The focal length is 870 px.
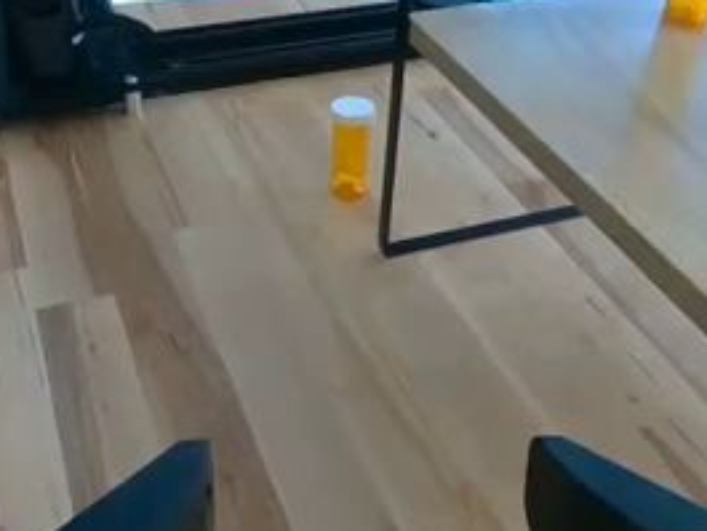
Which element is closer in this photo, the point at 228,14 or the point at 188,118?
the point at 188,118

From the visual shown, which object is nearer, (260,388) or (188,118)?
(260,388)

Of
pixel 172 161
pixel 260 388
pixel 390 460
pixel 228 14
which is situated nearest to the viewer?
pixel 390 460

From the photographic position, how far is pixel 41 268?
0.493m

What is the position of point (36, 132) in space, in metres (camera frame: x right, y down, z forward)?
(-0.226, -0.094, 0.608)

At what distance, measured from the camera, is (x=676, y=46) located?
0.418m

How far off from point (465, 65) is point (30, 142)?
34.1 centimetres

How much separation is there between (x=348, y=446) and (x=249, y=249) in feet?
0.526

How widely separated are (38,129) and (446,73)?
0.339m

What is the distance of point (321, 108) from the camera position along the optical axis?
0.657 meters

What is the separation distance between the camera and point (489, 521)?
37.4 centimetres

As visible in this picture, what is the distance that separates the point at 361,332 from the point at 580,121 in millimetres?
168

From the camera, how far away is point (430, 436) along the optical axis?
41.1cm

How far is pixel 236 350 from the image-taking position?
44.9cm

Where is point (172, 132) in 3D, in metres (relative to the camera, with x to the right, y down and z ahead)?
(-0.130, -0.095, 0.618)

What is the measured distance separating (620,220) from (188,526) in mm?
250

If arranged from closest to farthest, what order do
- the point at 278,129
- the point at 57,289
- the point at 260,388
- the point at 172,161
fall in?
1. the point at 260,388
2. the point at 57,289
3. the point at 172,161
4. the point at 278,129

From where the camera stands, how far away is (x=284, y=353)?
44.9cm

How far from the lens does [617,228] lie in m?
0.308

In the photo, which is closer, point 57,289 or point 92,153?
point 57,289

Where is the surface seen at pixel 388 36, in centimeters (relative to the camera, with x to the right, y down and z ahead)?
(2.7, -18.6, 72.1)

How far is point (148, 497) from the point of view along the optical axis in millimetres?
84

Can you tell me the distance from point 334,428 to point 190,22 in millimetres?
457
